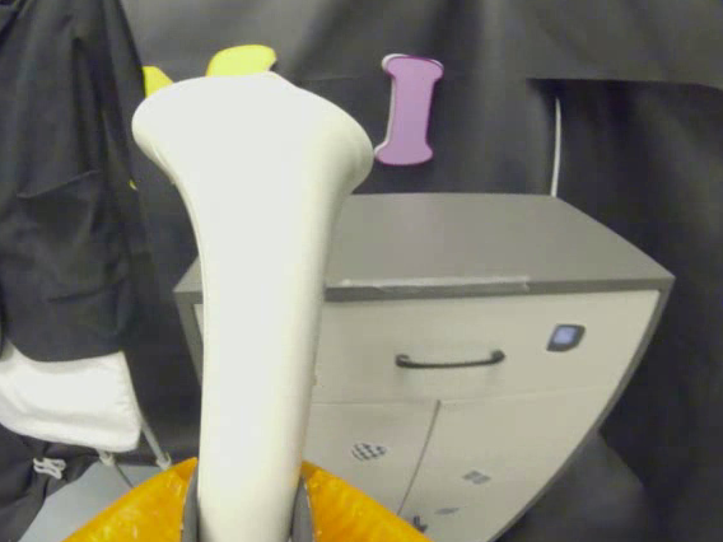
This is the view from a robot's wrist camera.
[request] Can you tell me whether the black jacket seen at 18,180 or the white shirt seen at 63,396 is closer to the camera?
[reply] the black jacket
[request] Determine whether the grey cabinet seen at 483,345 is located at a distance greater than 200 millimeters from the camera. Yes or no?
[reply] yes
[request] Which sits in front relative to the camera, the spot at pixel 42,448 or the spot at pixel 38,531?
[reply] the spot at pixel 38,531
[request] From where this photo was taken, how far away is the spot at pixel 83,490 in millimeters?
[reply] 1020 millimeters
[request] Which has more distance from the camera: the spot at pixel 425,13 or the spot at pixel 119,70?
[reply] the spot at pixel 425,13
